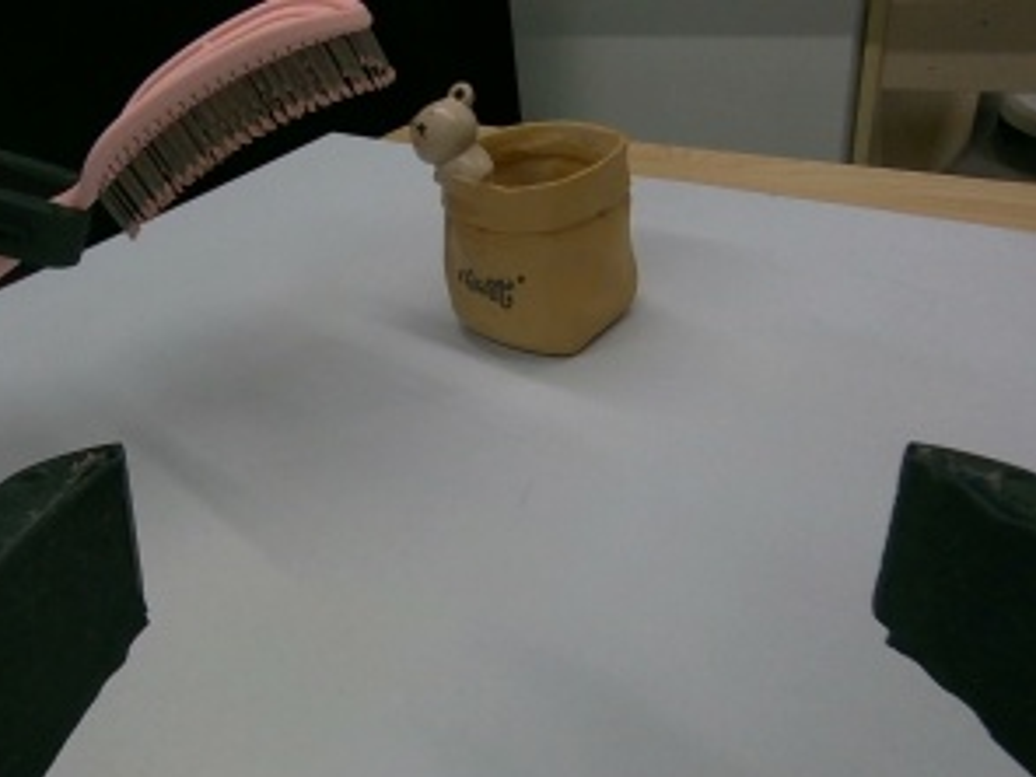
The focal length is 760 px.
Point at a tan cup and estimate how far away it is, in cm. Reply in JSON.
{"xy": [537, 253], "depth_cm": 29.6}
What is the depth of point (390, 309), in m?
0.391
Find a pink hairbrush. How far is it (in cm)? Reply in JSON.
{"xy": [292, 57], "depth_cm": 25.1}
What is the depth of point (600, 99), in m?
1.583
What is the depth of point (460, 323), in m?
0.366
